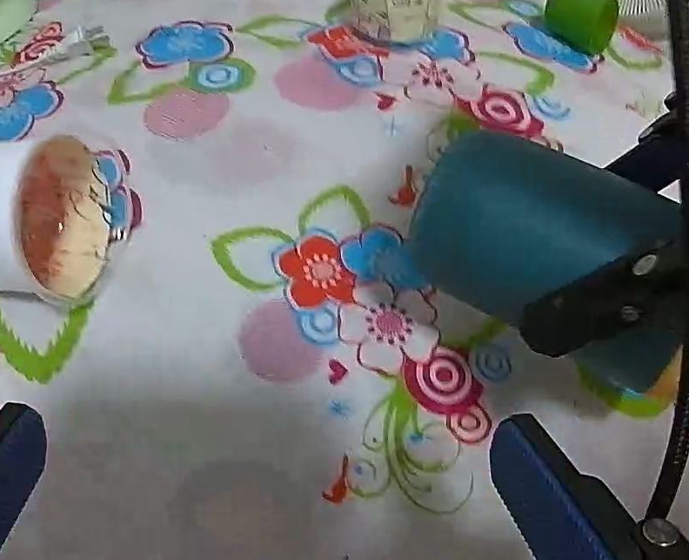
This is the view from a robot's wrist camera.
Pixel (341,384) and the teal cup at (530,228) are 92 millimeters apart.
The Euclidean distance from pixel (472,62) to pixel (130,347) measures 292 millimeters.
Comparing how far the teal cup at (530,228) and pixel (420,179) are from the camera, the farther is pixel (420,179).
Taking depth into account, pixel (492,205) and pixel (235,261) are 123 millimeters apart.
